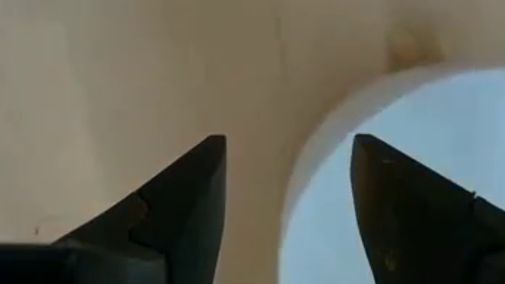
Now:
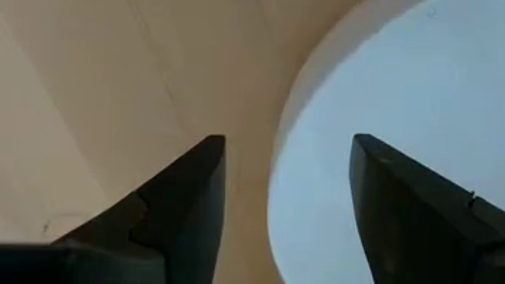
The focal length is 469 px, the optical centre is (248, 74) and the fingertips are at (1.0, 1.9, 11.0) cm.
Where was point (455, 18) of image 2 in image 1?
[441, 106]
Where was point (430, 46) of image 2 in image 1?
[419, 127]
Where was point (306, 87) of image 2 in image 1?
[315, 155]
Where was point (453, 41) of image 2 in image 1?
[438, 125]
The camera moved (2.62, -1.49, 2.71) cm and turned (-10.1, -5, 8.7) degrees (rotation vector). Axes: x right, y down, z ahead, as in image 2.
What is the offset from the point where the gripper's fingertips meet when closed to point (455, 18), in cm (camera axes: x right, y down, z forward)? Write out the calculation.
Same point in image 1: (441, 106)
Lens distortion: small
With the camera's turn undone = (441, 106) rotated by (10.1, 5, -8.7) degrees = (489, -11)
Disparity in x = 489 - 455 = 34 px
Pixels from centre = 489 - 248 = 241 px
Depth = (focal length * move right - pixels from centre * move ahead) / disparity = (469 * 2.62 - 241 * 2.71) / 34 = (1228.78 - 653.11) / 34 = 575.67 / 34 = 16.9 cm
Right of the camera = (x - centre x) * depth / focal length = (455 - 248) * 16.9 / 469 = 7.5 cm
Down from the camera = (y - centre y) * depth / focal length = (18 - 74) * 16.9 / 469 = -2.0 cm
From the fingertips = (right, down, depth) - fingertips = (7.5, -2.0, 16.9) - (1.0, 1.9, 11.0) = (6.5, -3.9, 5.9) cm
Between the fingers? no
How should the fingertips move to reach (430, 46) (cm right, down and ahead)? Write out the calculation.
Same point in image 1: (419, 127)
Lens distortion: small
With the camera's turn undone = (419, 127) rotated by (10.1, 5, -8.7) degrees = (467, 14)
Disparity in x = 467 - 430 = 37 px
Pixels from centre = 467 - 248 = 219 px
Depth = (focal length * move right - pixels from centre * move ahead) / disparity = (469 * 2.62 - 219 * 2.71) / 37 = (1228.78 - 593.49) / 37 = 635.29 / 37 = 17.2 cm
Right of the camera = (x - centre x) * depth / focal length = (430 - 248) * 17.2 / 469 = 6.7 cm
Down from the camera = (y - centre y) * depth / focal length = (46 - 74) * 17.2 / 469 = -1.0 cm
From the fingertips = (right, down, depth) - fingertips = (6.7, -1.0, 17.2) - (1.0, 1.9, 11.0) = (5.7, -2.9, 6.2) cm
Between the fingers? no
